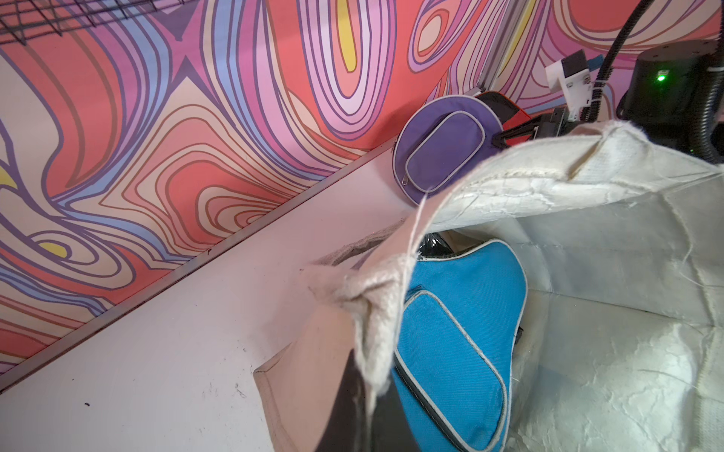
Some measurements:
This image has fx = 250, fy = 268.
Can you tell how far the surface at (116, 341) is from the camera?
0.387 meters
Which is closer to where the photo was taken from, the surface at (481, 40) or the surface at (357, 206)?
The surface at (357, 206)
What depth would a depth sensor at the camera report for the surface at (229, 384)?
0.361 meters
